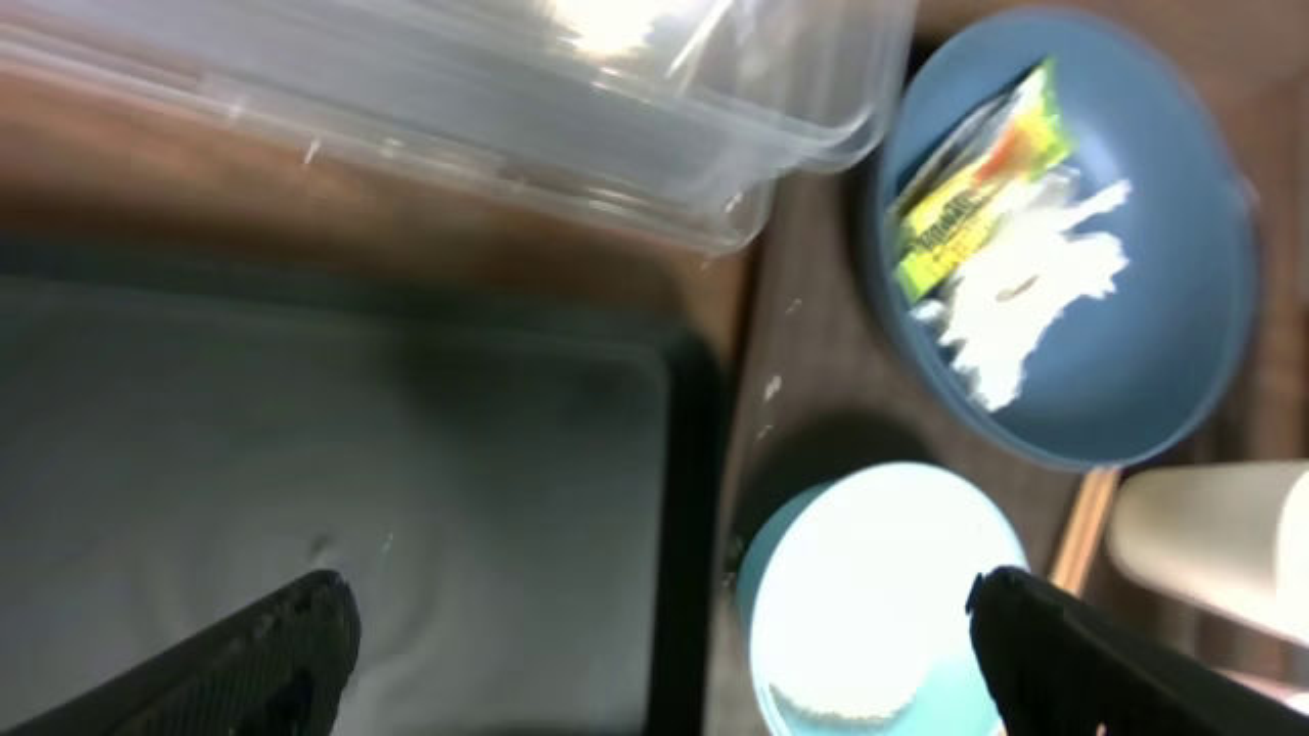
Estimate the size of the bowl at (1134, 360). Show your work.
Actual span ≈ 20.0 cm
Opposite edges: (923, 69), (1204, 415)
Span in the image = √((1204 - 923)² + (415 - 69)²) = 446 px
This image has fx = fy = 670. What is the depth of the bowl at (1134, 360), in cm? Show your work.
Distance from the camera = focal length · actual span / span in the image = 670 · 20.0 / 446 = 30.0 cm
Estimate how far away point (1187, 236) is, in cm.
32.5
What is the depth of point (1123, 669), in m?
0.067
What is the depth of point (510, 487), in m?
0.254
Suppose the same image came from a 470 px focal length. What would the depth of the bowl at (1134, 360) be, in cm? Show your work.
Distance from the camera = focal length · actual span / span in the image = 470 · 20.0 / 446 = 21.1 cm
